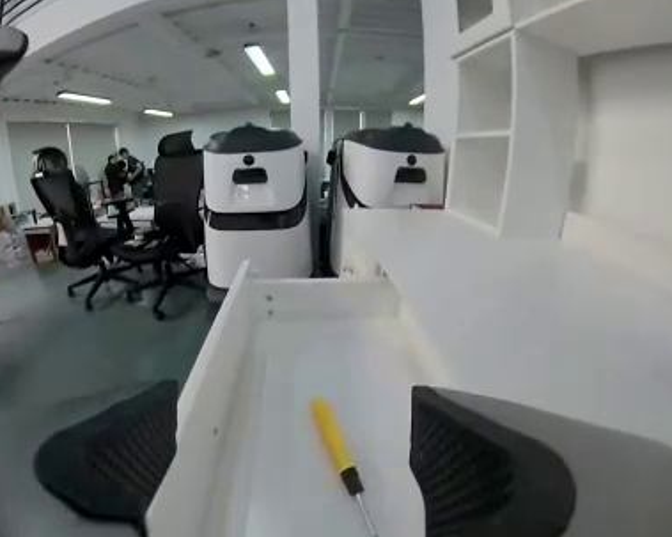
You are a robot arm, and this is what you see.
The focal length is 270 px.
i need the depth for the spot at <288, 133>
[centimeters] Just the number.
122.6

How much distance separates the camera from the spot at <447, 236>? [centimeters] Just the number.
63.3

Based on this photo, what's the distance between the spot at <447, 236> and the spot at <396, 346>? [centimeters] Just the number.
32.8

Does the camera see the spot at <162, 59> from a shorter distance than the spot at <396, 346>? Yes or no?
No.

